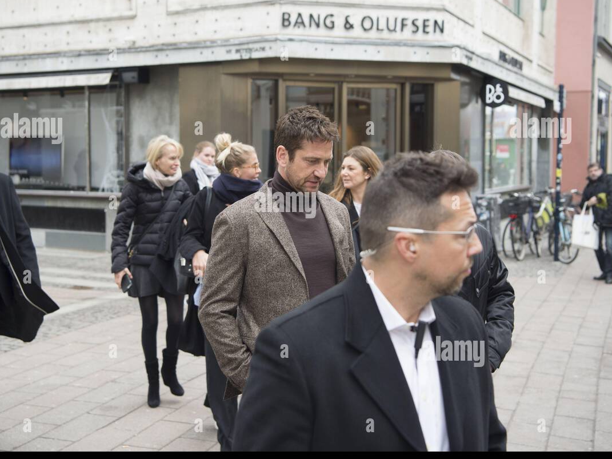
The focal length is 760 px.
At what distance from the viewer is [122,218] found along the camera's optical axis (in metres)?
5.80

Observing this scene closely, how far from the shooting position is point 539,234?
1483cm

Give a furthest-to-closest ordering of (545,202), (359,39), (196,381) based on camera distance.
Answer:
(545,202), (359,39), (196,381)

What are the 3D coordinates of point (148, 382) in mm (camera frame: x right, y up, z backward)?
(-1268, -1227, -6099)

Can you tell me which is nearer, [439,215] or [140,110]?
[439,215]

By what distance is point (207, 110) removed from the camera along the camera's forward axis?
502 inches

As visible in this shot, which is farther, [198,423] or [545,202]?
[545,202]

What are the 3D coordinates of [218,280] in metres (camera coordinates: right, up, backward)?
(-0.37, -0.22, -3.25)

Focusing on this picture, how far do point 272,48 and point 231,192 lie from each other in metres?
8.08

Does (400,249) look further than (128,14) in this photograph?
No

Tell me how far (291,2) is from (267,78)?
4.28 feet

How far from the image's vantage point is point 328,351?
173 centimetres

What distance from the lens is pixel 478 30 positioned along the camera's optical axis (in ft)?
49.9

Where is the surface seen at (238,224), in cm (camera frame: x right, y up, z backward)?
(-29, 2, -326)

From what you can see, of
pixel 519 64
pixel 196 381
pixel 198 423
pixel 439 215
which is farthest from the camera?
pixel 519 64

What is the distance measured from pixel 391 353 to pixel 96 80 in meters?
12.9

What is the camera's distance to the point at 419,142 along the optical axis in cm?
1406

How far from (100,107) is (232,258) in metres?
11.9

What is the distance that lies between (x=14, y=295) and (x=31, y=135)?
37.8 feet

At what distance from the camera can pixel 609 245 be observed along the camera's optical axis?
11.9m

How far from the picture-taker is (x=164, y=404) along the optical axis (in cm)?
571

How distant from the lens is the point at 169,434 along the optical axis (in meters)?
5.03

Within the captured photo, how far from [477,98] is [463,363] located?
46.6 ft
